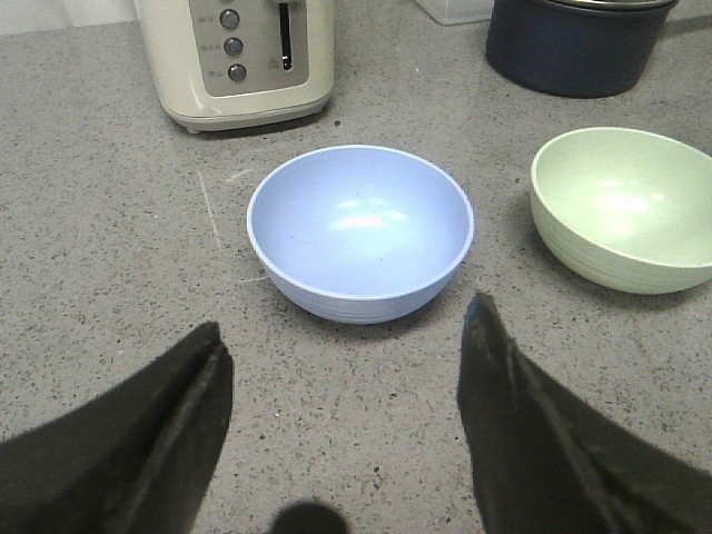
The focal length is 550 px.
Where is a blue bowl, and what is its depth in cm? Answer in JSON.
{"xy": [359, 228], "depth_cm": 37.7}
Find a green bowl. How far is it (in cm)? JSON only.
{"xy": [621, 195], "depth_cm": 38.6}
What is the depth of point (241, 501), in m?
0.261
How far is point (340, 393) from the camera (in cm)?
30.1
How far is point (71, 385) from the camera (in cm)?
30.2
